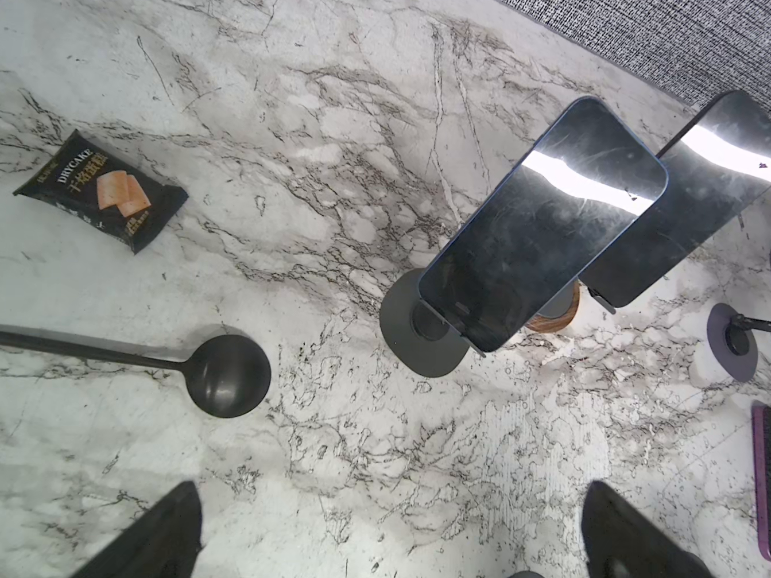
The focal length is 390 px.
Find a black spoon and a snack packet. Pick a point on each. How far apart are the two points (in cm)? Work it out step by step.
Black spoon: at (225, 371), depth: about 23.8 cm
Snack packet: at (84, 182), depth: about 23.7 cm
Gap across the image: about 14.0 cm
Depth gap = 23.8 - 23.7 = 0.1 cm
Total distance = sqrt(gap across the image^2 + depth gap^2) = sqrt(14.0^2 + 0.1^2) = 14.0 cm
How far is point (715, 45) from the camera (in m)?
0.512
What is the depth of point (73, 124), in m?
0.260
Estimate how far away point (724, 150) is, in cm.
25.1
